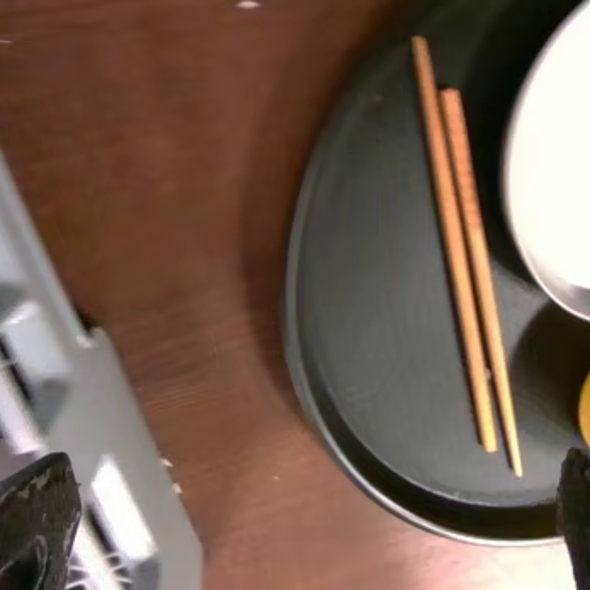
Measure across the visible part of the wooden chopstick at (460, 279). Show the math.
Actual size ≈ 24.2 cm
Endpoints: (417, 36), (491, 451)
Apparent size = √((491 − 417)² + (451 − 36)²) = 422 px
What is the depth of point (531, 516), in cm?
36.4
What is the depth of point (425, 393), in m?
0.324
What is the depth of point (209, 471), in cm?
30.9
